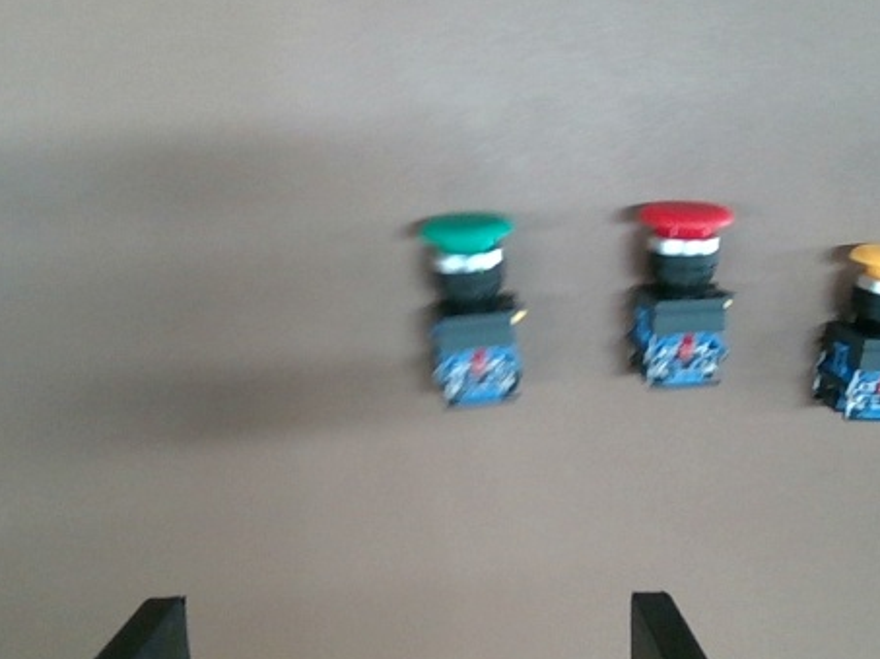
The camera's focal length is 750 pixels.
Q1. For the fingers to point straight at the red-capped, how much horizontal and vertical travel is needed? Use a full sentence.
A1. Before approaching the red-capped, the arm must first move 100 mm right and 89 mm up.

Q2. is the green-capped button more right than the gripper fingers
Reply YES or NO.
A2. YES

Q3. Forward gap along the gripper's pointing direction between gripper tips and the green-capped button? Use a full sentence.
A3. The forward distance from the fingertips along the gripper's pointing direction to the green-capped button is 149 mm.

